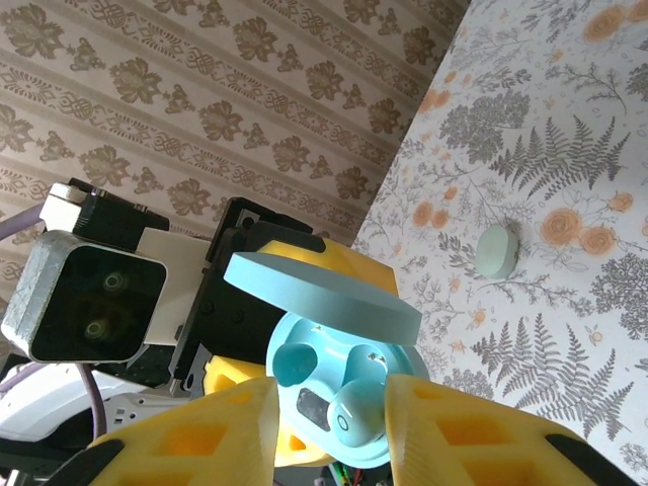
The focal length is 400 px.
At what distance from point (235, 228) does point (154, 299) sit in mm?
46

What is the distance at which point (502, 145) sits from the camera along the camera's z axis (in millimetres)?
506

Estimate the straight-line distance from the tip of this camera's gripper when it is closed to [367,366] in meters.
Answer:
0.022

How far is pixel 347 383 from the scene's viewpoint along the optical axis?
105mm

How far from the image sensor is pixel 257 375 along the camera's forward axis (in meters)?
0.145

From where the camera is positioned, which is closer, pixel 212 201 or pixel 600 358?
pixel 600 358

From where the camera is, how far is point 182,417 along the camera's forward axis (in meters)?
0.071

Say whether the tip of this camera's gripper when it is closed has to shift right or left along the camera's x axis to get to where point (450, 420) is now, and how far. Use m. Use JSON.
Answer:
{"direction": "right", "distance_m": 0.021}

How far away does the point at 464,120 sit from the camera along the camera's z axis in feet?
1.919

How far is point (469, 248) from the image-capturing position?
501mm

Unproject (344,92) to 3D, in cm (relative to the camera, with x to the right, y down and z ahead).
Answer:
(3.2, -27.3, 71.8)

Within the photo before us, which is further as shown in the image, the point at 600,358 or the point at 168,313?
the point at 600,358

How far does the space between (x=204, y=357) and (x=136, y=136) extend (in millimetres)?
570

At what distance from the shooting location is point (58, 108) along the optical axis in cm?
57.5

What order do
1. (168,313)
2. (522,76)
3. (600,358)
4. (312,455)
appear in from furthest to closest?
(522,76) > (600,358) > (168,313) > (312,455)

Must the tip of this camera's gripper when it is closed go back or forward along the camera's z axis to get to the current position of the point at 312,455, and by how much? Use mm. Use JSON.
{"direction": "forward", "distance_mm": 26}

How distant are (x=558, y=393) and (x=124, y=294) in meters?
0.375

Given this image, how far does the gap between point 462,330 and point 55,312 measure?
43.2 cm

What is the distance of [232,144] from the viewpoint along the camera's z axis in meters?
0.680

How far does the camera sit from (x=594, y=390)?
0.334m

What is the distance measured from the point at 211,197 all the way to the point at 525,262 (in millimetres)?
511

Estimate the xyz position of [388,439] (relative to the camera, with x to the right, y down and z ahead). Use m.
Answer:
(0.014, 0.045, 0.090)

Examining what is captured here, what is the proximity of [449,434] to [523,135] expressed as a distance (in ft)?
1.624

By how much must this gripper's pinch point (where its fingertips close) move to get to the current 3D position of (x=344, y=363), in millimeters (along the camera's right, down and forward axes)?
(4, 1, 24)

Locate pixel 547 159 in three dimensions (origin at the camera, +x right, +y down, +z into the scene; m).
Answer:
(0.249, -0.094, 0.444)

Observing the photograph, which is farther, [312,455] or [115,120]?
[115,120]

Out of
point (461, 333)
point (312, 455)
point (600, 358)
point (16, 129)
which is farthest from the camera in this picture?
point (16, 129)
